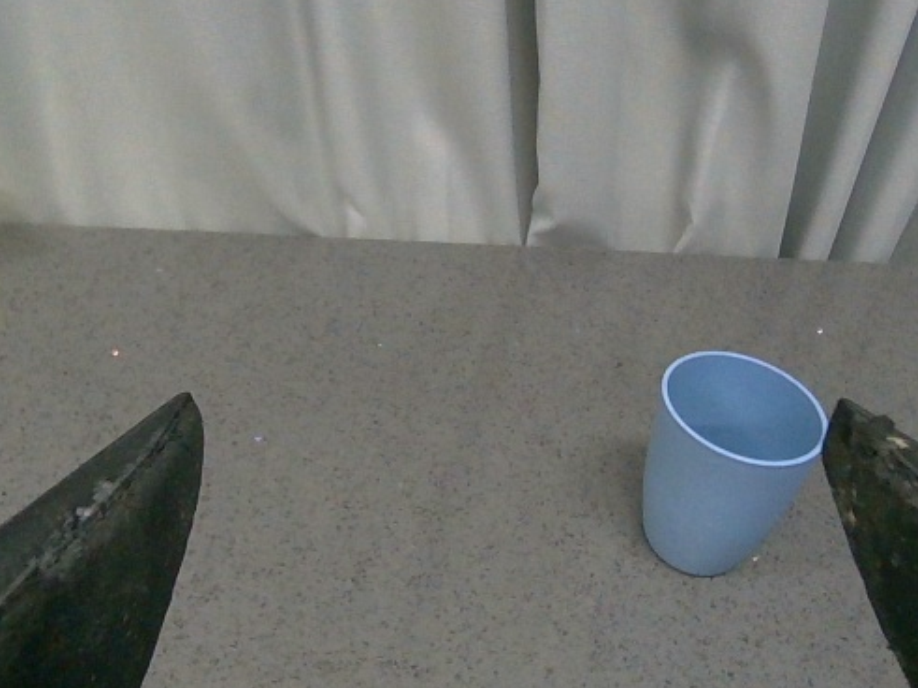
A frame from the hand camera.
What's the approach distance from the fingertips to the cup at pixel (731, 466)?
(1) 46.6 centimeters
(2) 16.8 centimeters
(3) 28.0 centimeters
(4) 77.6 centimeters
2
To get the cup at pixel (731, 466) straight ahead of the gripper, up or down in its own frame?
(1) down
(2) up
1
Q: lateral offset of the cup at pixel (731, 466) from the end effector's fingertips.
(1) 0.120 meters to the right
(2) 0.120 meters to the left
1
